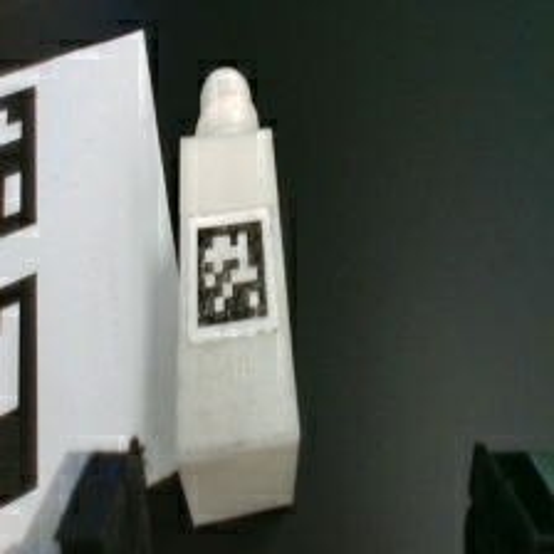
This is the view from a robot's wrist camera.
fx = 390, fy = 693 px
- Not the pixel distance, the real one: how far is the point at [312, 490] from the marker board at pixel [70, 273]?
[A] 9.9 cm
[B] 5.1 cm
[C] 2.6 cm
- A
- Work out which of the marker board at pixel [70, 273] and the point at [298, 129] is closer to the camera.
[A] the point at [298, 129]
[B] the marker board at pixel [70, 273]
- B
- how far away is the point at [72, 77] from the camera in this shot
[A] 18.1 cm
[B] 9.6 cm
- A
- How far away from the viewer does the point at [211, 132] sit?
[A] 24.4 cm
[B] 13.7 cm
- B
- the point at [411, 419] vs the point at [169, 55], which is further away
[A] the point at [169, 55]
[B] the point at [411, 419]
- A
